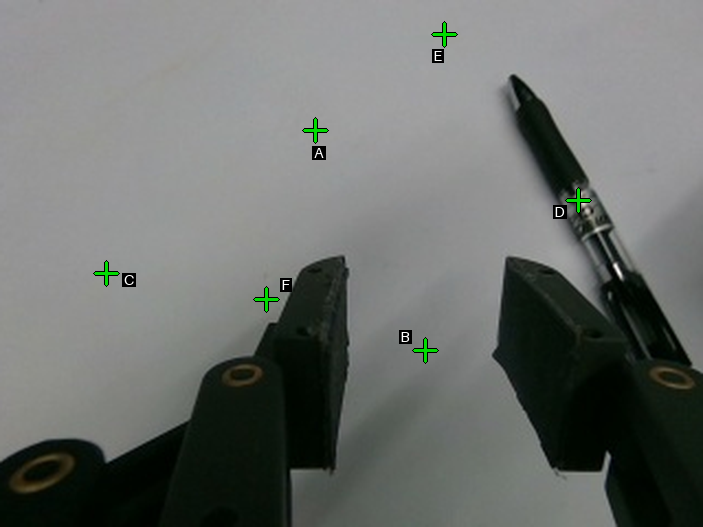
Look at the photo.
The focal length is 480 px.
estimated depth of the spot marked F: 6.2 in
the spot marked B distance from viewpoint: 5.9 in
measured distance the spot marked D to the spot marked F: 4.4 in
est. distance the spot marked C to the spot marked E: 6.5 in
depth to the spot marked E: 8.1 in
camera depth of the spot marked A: 7.3 in
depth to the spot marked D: 6.3 in
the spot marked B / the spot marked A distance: 3.7 in
